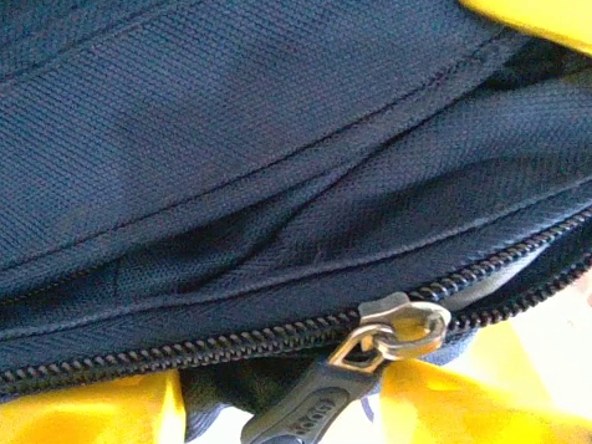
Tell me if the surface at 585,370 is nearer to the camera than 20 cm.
No
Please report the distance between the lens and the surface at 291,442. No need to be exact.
9 cm
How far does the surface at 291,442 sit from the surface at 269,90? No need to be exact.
6 cm
